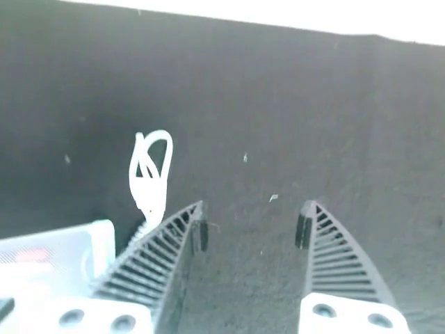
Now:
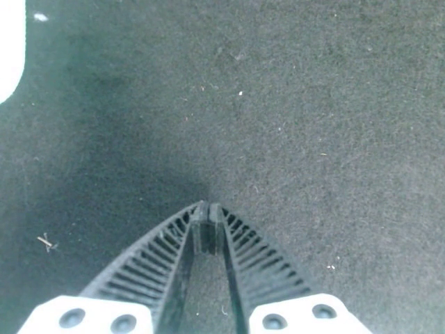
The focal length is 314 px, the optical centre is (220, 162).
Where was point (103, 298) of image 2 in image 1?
on the gripper
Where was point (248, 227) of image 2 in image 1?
on the gripper
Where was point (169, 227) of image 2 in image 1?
on the gripper
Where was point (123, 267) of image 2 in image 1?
on the gripper
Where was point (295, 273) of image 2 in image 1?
on the gripper
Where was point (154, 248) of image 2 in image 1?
on the gripper
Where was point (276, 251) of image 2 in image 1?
on the gripper
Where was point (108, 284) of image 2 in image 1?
on the gripper
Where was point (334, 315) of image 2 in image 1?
on the gripper
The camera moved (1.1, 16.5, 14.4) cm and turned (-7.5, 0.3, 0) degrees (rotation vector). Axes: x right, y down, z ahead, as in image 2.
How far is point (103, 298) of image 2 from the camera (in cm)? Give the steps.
Same point in image 1: it moves with the camera, so can't triangulate
Depth by eye ≈ 8.3 cm
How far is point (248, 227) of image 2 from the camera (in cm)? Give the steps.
Same point in image 1: it moves with the camera, so can't triangulate
Depth by eye ≈ 11.5 cm
